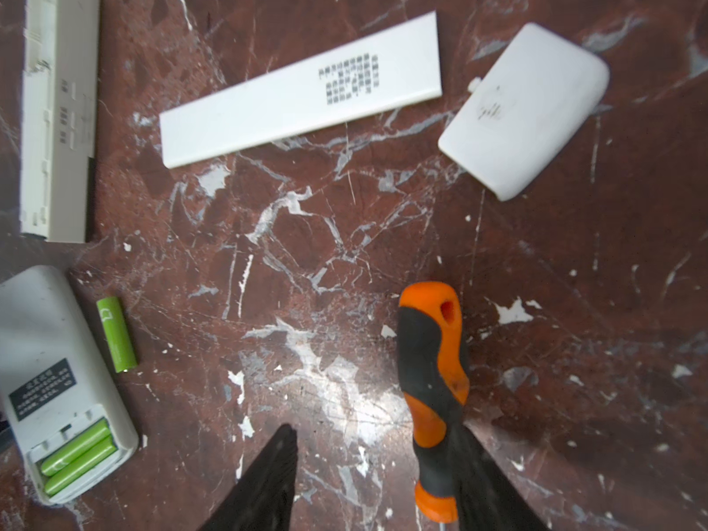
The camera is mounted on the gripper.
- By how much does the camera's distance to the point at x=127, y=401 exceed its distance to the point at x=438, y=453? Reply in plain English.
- My estimate is 99 millimeters.
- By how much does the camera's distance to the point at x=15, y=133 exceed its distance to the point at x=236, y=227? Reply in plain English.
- My estimate is 80 millimeters.
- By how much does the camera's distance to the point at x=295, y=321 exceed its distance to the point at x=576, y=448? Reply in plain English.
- My estimate is 44 millimeters.
